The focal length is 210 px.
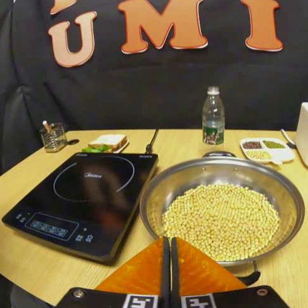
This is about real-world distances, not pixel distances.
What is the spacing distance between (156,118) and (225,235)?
0.66m

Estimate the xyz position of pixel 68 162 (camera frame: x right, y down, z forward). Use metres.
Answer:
(-0.224, 0.026, 0.493)

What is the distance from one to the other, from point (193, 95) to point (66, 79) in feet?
1.94

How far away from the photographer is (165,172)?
1.249 feet

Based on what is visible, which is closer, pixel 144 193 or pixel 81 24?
pixel 144 193

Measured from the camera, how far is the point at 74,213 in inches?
12.35

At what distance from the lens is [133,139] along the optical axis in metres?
0.75

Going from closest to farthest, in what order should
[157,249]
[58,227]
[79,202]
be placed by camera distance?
[157,249] < [58,227] < [79,202]

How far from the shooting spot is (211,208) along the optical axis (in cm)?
33.1

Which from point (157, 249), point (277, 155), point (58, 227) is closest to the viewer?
point (157, 249)

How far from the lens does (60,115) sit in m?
0.91

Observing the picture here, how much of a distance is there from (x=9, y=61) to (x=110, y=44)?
1.959ft

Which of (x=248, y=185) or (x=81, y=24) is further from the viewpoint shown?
(x=81, y=24)

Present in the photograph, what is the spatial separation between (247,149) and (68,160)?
1.653ft

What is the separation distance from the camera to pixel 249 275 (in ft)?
0.67

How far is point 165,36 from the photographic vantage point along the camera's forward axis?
65.3cm

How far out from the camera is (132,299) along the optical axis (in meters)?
0.06

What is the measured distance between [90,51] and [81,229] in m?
0.80

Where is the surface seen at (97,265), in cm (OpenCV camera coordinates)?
(-8.8, 18.8, 25.2)

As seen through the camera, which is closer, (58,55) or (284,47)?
(284,47)

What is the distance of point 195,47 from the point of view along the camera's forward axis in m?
0.66

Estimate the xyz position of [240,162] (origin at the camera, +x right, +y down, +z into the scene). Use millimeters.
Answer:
(175, 20, 379)

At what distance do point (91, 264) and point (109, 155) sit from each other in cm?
31.6
